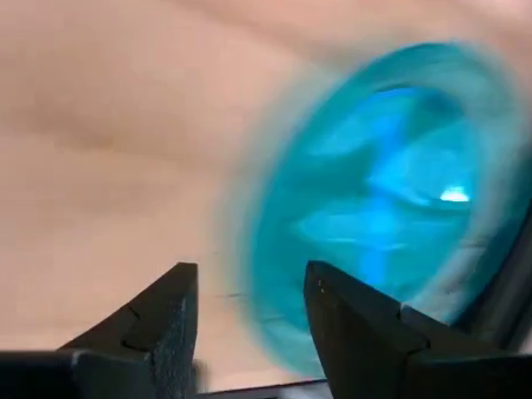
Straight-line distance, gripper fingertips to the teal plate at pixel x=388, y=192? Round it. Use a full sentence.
The gap from the gripper tips to the teal plate at pixel x=388, y=192 is around 0.10 metres.
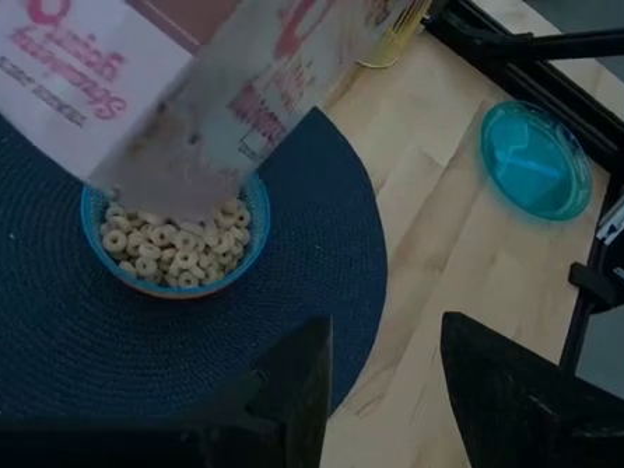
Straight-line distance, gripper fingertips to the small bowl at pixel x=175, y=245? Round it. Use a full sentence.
The gap from the gripper tips to the small bowl at pixel x=175, y=245 is around 0.23 metres.
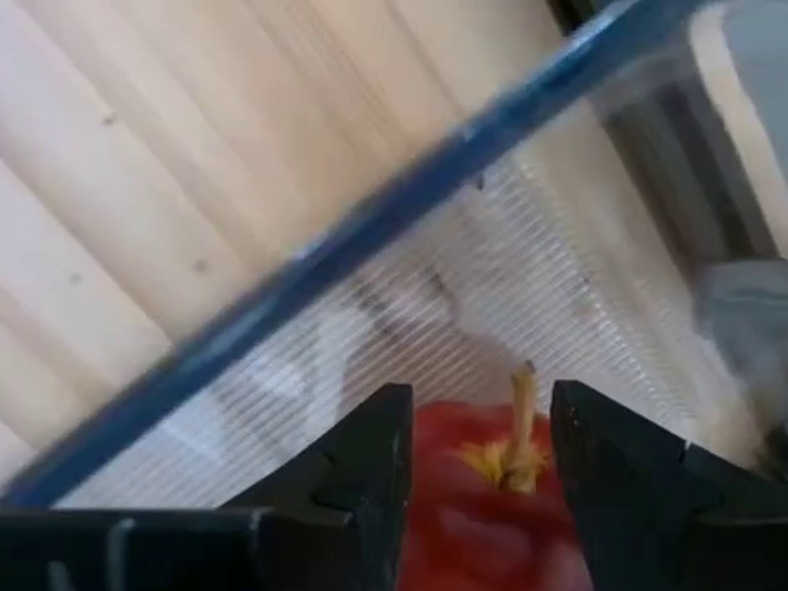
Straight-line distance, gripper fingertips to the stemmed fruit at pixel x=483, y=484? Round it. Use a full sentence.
The gap from the gripper tips to the stemmed fruit at pixel x=483, y=484 is around 0.04 metres.
